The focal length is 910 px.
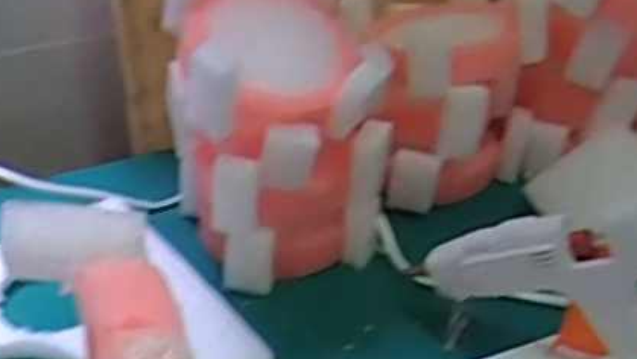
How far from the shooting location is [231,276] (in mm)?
540

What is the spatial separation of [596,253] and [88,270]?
9.87 inches

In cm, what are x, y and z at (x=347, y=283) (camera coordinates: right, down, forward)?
(1.8, 6.4, 56.5)

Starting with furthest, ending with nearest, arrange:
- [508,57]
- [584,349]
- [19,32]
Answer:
[19,32] → [508,57] → [584,349]

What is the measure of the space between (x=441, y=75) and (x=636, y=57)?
131 millimetres

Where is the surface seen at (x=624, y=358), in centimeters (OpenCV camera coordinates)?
(15.1, 8.9, 46.8)

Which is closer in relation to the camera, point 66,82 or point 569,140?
point 569,140

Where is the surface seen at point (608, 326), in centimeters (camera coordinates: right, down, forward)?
(14.3, 7.3, 46.5)

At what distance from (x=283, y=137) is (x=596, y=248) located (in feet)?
0.548

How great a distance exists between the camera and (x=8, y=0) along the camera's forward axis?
69.1 cm

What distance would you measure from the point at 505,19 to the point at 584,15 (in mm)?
49

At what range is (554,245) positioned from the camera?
1.497 ft

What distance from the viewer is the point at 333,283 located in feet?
1.847

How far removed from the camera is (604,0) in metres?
0.578

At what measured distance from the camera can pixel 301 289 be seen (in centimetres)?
55.7

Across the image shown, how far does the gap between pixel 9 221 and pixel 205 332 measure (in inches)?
6.58

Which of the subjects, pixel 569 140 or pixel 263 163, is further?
pixel 569 140

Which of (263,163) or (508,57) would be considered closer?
(263,163)

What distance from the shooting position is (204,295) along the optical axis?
512 millimetres

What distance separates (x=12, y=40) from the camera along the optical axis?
2.317 ft

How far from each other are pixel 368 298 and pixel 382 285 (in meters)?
0.014

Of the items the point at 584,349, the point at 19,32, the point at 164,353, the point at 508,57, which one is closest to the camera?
the point at 164,353

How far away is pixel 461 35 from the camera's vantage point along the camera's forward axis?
2.061 ft
